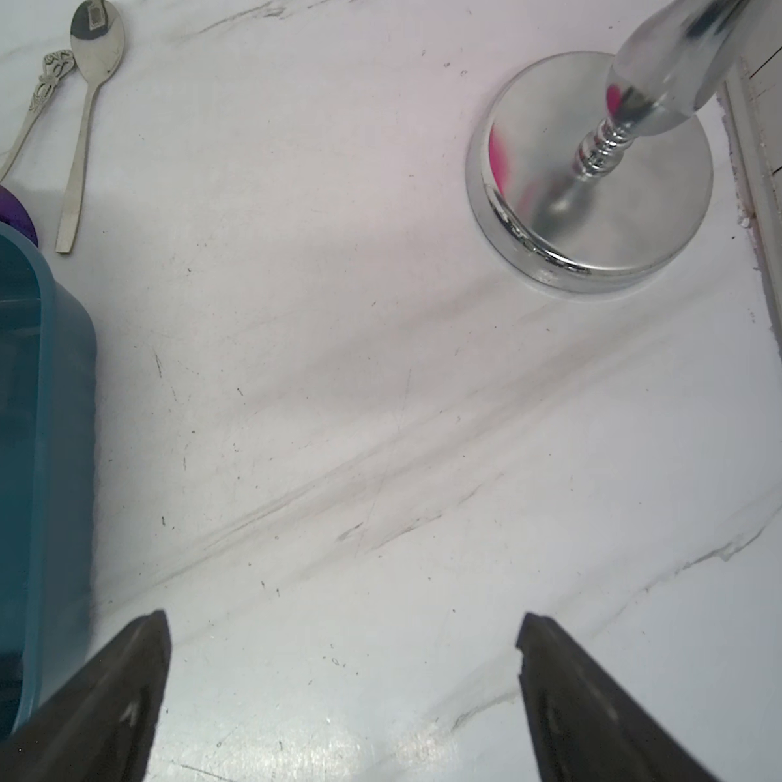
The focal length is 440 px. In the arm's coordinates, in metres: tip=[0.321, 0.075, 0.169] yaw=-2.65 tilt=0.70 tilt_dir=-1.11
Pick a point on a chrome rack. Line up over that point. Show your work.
Chrome rack: pixel (586, 177)
Where the gripper would land: (338, 557)
Error right in the picture ≈ 0.150 m
Error up in the picture ≈ 0.209 m
Picture right, in the arm's axes = (cos(yaw), sin(yaw)) = (cos(-2.65), sin(-2.65)) = (-0.882, -0.472)
Picture up, in the arm's axes = (-sin(yaw), cos(yaw)) = (0.472, -0.882)
Move = error right × picture right + error up × picture up = 0.150 × (-0.882, -0.472) + 0.209 × (0.472, -0.882) = (-0.034, -0.255) m
Goal = tip + move = (0.321, 0.075) + (-0.034, -0.255) = (0.287, -0.180) m
Length of the move = √((-0.034)² + (-0.255)²) = 0.257 m
Lined up before moving (within 0.02 m)? 0.257 ≥ 0.02, so no
